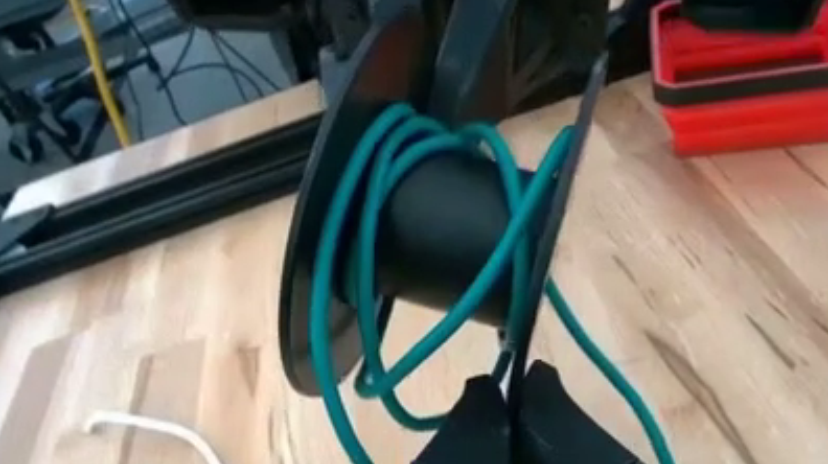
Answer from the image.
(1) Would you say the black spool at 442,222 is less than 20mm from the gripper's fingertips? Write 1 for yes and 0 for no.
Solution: 0
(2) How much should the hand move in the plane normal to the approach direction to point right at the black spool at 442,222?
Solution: 11mm to the left, 26mm up
